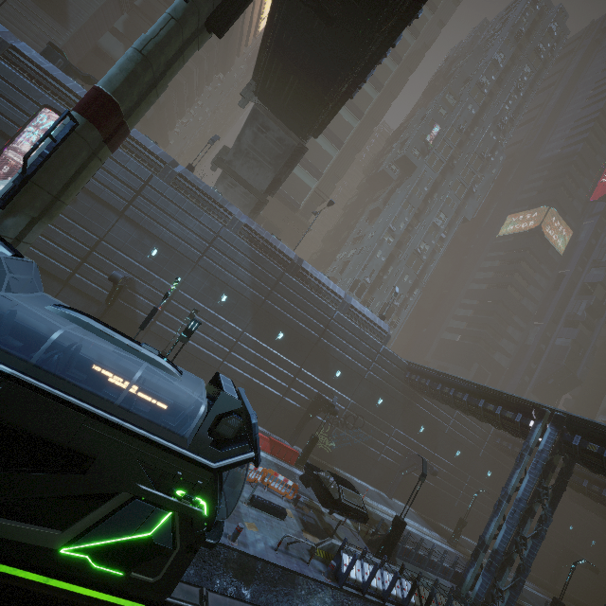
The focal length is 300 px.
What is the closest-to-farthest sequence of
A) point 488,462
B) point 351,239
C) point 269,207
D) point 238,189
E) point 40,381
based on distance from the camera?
point 40,381 < point 238,189 < point 488,462 < point 269,207 < point 351,239

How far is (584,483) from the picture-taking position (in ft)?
86.3

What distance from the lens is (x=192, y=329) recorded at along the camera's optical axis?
38.3 ft

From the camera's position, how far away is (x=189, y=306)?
76.1 feet

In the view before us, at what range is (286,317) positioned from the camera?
25.8 metres

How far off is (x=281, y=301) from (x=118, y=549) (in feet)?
64.7

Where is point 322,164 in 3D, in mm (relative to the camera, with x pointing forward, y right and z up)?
(44562, 2855, 20401)

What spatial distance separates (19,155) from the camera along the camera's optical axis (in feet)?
64.4

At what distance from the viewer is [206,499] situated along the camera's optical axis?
7.17m

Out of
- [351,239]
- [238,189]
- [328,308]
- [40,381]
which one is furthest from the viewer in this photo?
[351,239]

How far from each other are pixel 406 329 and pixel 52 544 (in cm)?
6611

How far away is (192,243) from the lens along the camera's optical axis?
23125mm

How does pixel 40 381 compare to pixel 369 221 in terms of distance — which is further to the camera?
pixel 369 221

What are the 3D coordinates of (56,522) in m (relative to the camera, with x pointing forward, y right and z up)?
(6.46, -5.26, -4.67)

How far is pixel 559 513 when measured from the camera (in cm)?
3928

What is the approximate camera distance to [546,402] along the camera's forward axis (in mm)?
55688

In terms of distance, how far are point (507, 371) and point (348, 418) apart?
43.6 metres

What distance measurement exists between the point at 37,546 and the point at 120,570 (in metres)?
1.81

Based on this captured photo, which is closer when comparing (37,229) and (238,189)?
(37,229)

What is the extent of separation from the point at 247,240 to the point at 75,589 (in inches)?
843

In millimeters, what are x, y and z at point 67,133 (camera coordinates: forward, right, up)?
(9195, -7141, 5158)

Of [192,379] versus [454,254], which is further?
[454,254]

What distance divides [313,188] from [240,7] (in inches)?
1282
